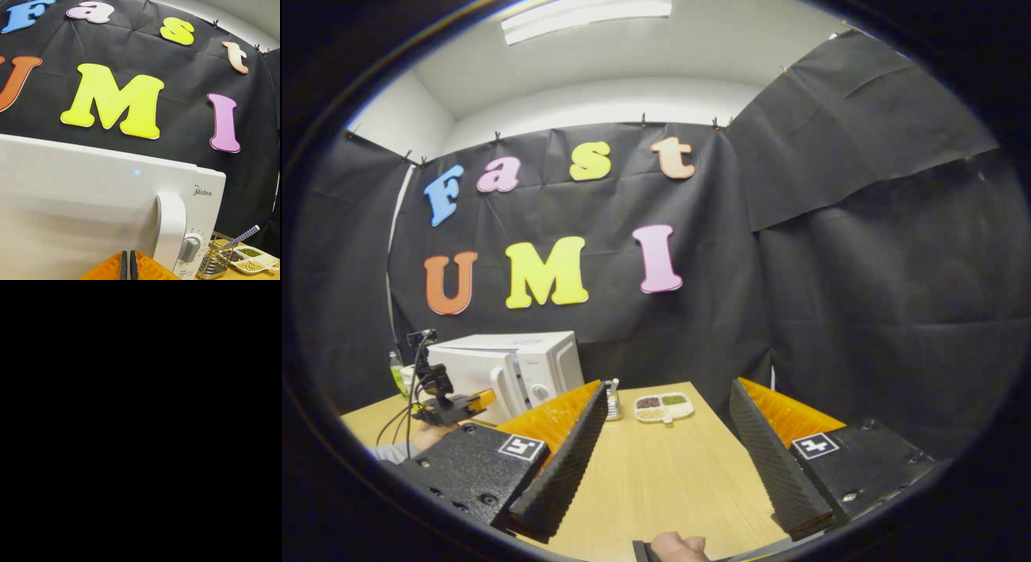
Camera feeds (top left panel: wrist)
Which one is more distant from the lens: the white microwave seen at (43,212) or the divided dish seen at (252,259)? The divided dish.
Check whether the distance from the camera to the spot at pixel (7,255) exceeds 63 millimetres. Yes.
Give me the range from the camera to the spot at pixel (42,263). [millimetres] 131 millimetres.
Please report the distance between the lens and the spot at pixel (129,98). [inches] 27.4 inches.
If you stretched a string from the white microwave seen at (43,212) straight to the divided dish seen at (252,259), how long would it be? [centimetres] 52.1 centimetres.
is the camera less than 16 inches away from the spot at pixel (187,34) No.
